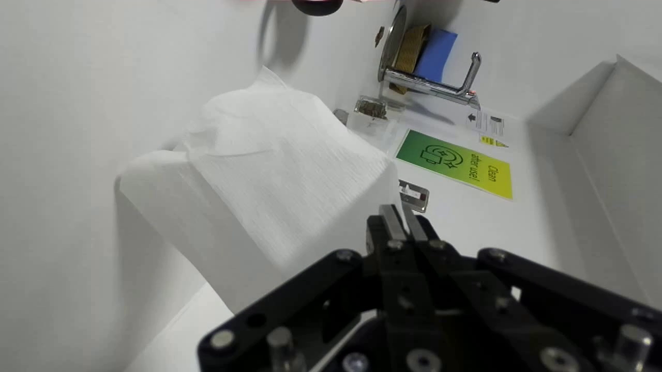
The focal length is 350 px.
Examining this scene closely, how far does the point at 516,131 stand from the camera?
119.3 cm

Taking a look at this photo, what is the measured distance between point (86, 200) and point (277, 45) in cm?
26.8

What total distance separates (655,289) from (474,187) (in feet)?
1.189

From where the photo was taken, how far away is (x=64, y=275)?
0.255 meters

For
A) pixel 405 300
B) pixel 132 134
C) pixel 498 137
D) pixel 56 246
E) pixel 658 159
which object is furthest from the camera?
pixel 498 137

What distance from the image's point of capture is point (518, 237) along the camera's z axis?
0.715 metres

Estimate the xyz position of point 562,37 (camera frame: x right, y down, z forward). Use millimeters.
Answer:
(752, -469, 1125)

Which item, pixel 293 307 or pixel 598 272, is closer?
pixel 293 307

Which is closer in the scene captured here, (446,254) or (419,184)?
(446,254)

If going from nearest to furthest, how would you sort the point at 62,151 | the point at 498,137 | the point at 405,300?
the point at 405,300, the point at 62,151, the point at 498,137

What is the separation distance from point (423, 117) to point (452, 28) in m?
0.361

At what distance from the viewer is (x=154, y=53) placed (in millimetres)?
256

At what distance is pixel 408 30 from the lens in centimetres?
118.0

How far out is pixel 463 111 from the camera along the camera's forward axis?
1.247 metres

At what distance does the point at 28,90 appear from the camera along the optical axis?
188 millimetres

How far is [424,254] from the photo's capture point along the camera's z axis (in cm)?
12.2

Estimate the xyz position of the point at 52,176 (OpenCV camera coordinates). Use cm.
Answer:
(-16.8, -0.5, 21.8)

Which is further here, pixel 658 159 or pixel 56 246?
pixel 658 159

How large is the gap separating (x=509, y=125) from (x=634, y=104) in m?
0.345

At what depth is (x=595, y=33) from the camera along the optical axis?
1091 mm

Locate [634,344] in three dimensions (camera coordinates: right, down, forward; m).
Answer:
(0.071, 0.037, 0.082)

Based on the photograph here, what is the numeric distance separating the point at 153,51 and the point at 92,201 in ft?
0.382

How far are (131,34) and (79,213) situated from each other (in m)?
0.127
